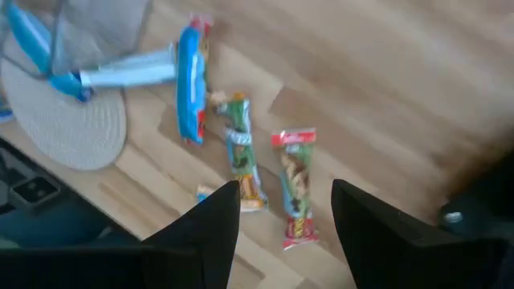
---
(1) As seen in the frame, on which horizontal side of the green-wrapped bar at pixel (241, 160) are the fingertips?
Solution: right
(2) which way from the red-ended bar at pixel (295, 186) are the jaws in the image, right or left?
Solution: left
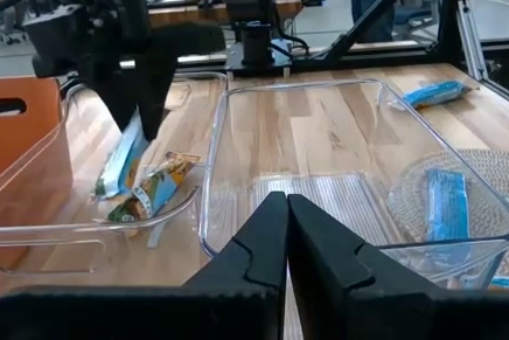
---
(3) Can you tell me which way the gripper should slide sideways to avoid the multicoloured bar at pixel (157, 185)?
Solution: right
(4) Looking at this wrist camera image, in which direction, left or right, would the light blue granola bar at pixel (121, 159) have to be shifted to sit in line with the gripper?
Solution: right
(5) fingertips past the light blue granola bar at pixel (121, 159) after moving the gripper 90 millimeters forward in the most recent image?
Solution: No
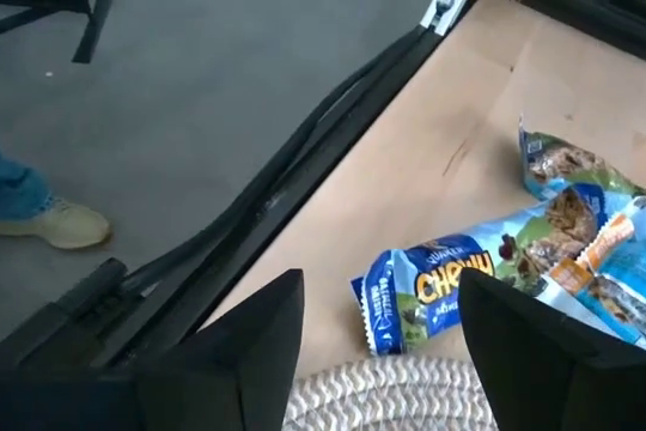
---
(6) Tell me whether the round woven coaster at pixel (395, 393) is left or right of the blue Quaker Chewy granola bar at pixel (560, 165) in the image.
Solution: left
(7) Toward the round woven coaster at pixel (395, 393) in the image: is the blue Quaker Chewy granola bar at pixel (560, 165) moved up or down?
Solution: down
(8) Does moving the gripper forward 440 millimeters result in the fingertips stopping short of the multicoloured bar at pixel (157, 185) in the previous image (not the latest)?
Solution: No
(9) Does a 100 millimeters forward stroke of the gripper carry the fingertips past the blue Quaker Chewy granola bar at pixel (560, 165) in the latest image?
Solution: Yes
